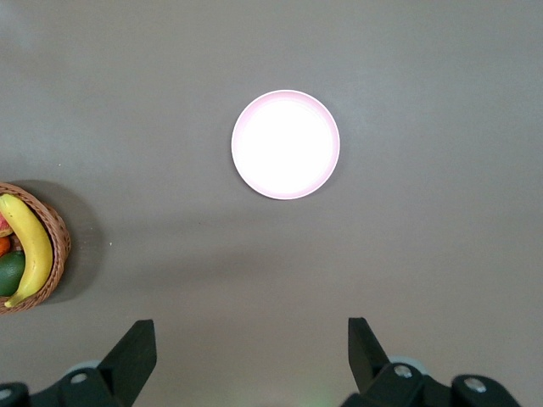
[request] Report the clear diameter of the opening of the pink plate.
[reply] 18 cm
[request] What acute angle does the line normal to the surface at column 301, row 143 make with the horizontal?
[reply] 88°
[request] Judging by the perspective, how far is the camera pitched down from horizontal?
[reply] 82°
